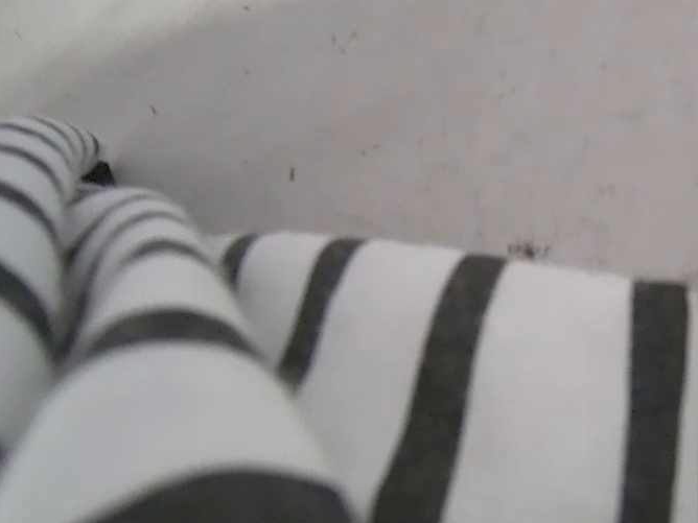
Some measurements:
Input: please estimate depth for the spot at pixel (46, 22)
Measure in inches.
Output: The spot at pixel (46, 22) sits about 8.8 in away.
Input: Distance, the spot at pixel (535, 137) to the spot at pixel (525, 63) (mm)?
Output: ~12 mm
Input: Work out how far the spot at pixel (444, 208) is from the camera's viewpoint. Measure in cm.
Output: It's roughly 12.4 cm from the lens.
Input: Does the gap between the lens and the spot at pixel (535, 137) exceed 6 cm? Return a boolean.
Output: True
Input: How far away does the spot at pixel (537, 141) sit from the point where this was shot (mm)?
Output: I'd estimate 112 mm.
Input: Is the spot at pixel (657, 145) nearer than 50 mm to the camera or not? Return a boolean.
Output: False
